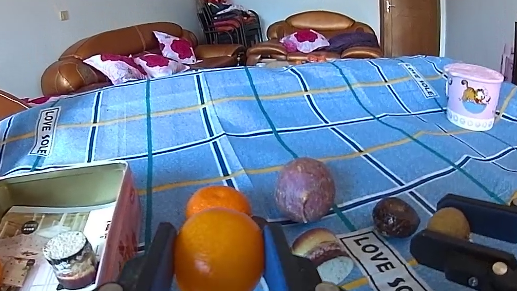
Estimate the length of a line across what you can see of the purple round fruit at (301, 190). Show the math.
Actual span ≈ 4.6 cm
Edges: (275, 190), (336, 190)
Span in the image = 336 - 275 = 61 px
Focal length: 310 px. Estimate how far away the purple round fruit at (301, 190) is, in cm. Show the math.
Depth = focal length · actual span / span in the image = 310 · 4.6 / 61 = 23.4 cm
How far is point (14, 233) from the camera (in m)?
0.243
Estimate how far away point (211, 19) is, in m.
3.878
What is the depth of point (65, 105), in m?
0.436
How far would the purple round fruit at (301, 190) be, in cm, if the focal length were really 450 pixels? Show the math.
Depth = focal length · actual span / span in the image = 450 · 4.6 / 61 = 33.9 cm
